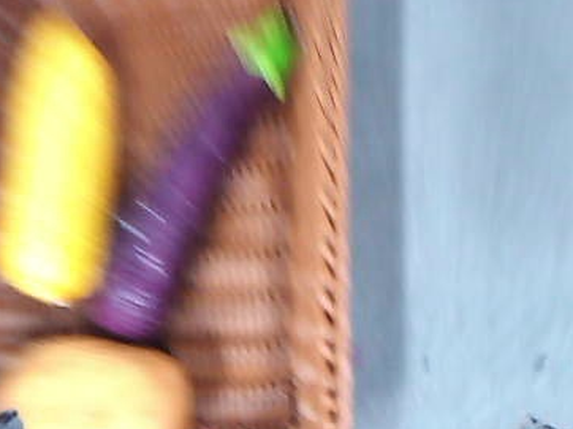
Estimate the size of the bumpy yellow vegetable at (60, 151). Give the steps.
True span: about 13.3 cm
Edges: (47, 300), (73, 25)
Apparent span = sqrt((73 - 47)^2 + (300 - 25)^2) = 276 px
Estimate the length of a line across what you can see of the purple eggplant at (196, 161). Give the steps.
True span: about 18.0 cm
Edges: (109, 332), (276, 8)
Apparent span = sqrt((276 - 109)^2 + (332 - 8)^2) = 365 px
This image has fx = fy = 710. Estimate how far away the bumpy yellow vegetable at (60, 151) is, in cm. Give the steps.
Depth = focal length * true span / apparent span = 710 * 13.3 / 276 = 34.2 cm
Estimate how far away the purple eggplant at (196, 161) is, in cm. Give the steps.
Depth = focal length * true span / apparent span = 710 * 18.0 / 365 = 35.0 cm
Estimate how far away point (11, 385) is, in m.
0.32
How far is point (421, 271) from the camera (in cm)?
35.1
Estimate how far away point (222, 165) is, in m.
0.33
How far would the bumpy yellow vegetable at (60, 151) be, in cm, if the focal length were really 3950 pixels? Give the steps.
Depth = focal length * true span / apparent span = 3950 * 13.3 / 276 = 190.3 cm
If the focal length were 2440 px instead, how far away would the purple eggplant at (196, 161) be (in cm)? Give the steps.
Depth = focal length * true span / apparent span = 2440 * 18.0 / 365 = 120.3 cm
